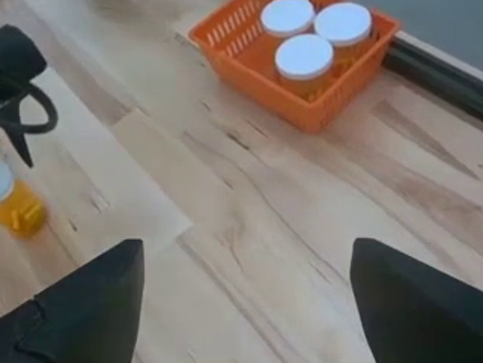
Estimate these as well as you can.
Width-wise, the white cap at (342, 21) comes in at 4 cm.
In the real scene, the white cap at (342, 21) and the orange basket at (227, 35) are separated by 12 cm, point to point.
Relative to the camera, the white cap at (342, 21) sits at a depth of 39 cm.
